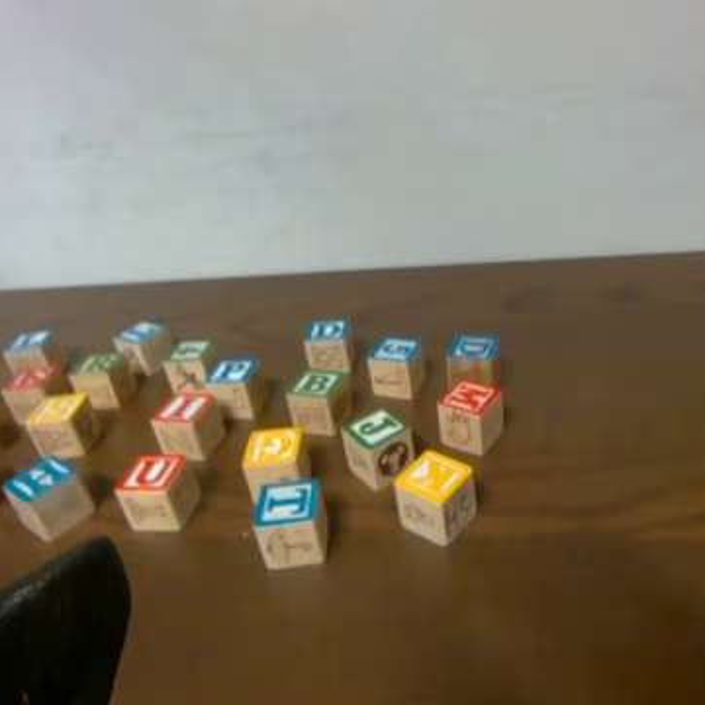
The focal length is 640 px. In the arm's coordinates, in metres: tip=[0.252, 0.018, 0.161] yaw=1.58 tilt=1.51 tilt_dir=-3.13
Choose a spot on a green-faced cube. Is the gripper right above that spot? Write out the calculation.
Green-faced cube: at (378, 433)
Where the gripper would land: below the image
Error right in the image ≈ -0.042 m
Error up in the image ≈ 0.223 m
Image right, in the arm's axes = (cos(yaw), sin(yaw)) = (cos(1.58), sin(1.58)) = (-0.009, 1.000)
Image up, in the arm's axes = (-sin(yaw), cos(yaw)) = (-1.000, -0.009)
Move = error right × image right + error up × image up = -0.042 × (-0.009, 1.000) + 0.223 × (-1.000, -0.009) = (-0.223, -0.044) m
New position = tip + move = (0.252, 0.018) + (-0.223, -0.044) = (0.029, -0.026) m
Length of the move = √((-0.223)² + (-0.044)²) = 0.227 m
Lined up (within 0.02 m)? 0.227 ≥ 0.02, so no
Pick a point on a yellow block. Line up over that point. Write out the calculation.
Yellow block: at (433, 476)
Where the gripper would land: below the image
Error right in the image ≈ -0.011 m
Error up in the image ≈ 0.186 m
Image right, in the arm's axes = (cos(yaw), sin(yaw)) = (cos(1.58), sin(1.58)) = (-0.009, 1.000)
Image up, in the arm's axes = (-sin(yaw), cos(yaw)) = (-1.000, -0.009)
Move = error right × image right + error up × image up = -0.011 × (-0.009, 1.000) + 0.186 × (-1.000, -0.009) = (-0.186, -0.013) m
New position = tip + move = (0.252, 0.018) + (-0.186, -0.013) = (0.066, 0.005) m
Length of the move = √((-0.186)² + (-0.013)²) = 0.186 m
Already lined up (within 0.02 m)? 0.186 ≥ 0.02, so no
